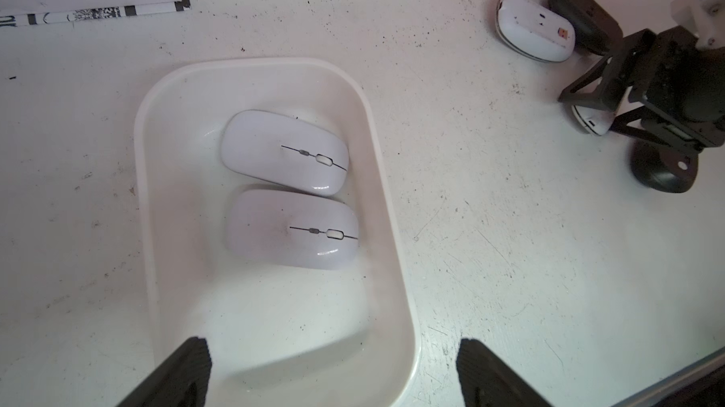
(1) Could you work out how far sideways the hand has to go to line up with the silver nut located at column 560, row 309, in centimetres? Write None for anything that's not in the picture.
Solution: None
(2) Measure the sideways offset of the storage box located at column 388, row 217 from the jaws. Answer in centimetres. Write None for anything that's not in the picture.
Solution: right: 3.4
